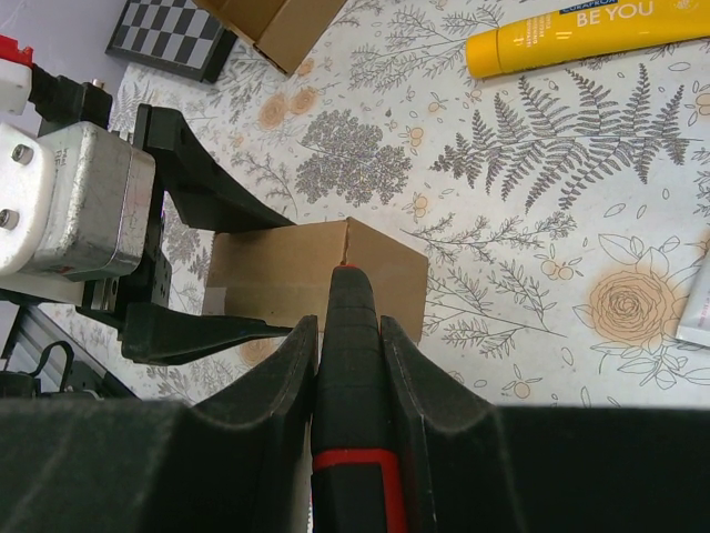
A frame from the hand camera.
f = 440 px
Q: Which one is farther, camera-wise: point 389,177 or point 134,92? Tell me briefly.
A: Checking point 389,177 against point 134,92, the farther from the camera turns out to be point 134,92.
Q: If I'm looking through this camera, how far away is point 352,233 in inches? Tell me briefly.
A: Measured from the camera, point 352,233 is 9.3in away.
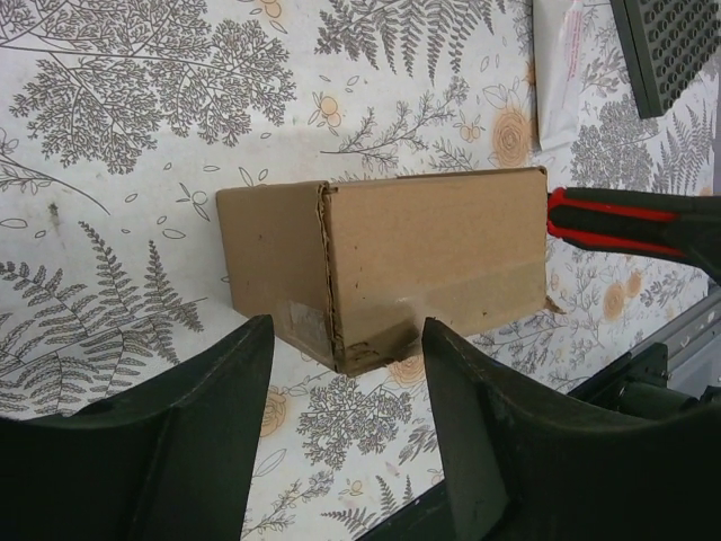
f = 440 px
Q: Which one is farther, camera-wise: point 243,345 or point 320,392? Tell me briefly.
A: Checking point 243,345 against point 320,392, the farther from the camera turns out to be point 320,392.
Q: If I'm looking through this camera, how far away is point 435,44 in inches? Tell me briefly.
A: Measured from the camera, point 435,44 is 10.7in away.
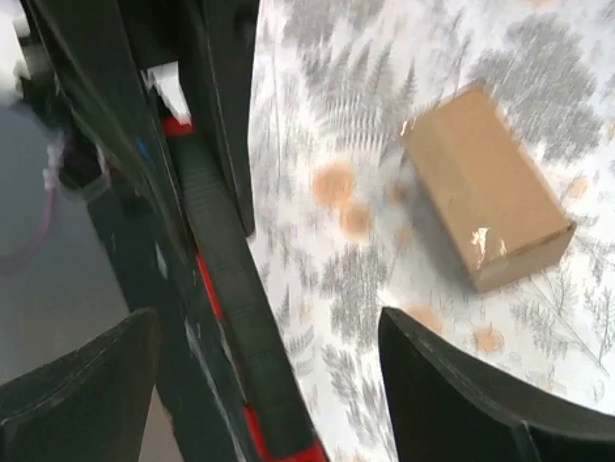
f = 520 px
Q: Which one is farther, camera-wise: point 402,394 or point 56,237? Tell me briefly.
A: Checking point 402,394 against point 56,237, the farther from the camera turns out to be point 56,237.
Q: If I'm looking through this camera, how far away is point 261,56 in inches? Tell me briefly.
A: Measured from the camera, point 261,56 is 20.8in away.
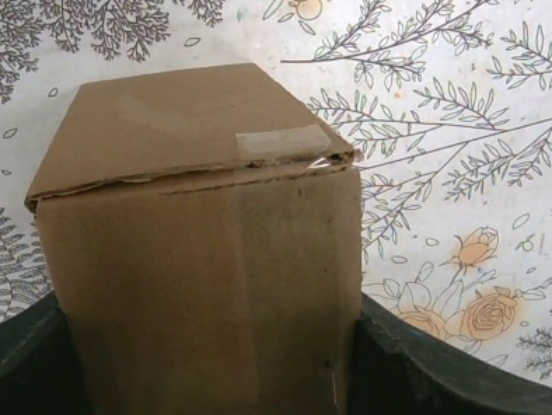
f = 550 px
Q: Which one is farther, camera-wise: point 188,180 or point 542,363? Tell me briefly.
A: Checking point 188,180 against point 542,363, the farther from the camera turns out to be point 542,363.
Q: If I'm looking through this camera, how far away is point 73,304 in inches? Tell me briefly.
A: Measured from the camera, point 73,304 is 4.2in away.
